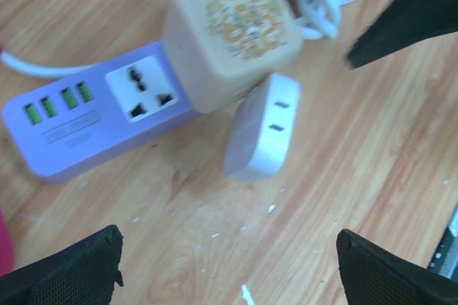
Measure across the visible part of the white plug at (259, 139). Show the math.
Physical size ≈ 6.0 cm
Endpoints: (250, 182), (275, 73)
Size in the image = sqrt((275 - 250)^2 + (182 - 73)^2) = 112 px
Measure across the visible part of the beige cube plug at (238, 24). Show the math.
Physical size ≈ 7.1 cm
Endpoints: (169, 60), (285, 1)
Size in the image = sqrt((285 - 169)^2 + (60 - 1)^2) = 130 px
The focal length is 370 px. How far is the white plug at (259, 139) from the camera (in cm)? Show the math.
Distance from the camera = focal length * physical size / size in the image = 370 * 6.0 / 112 = 19.8 cm
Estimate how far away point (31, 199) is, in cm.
23.0
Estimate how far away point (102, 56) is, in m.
0.26
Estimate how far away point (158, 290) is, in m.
0.24
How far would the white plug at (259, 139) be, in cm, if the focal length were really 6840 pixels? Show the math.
Distance from the camera = focal length * physical size / size in the image = 6840 * 6.0 / 112 = 366.4 cm
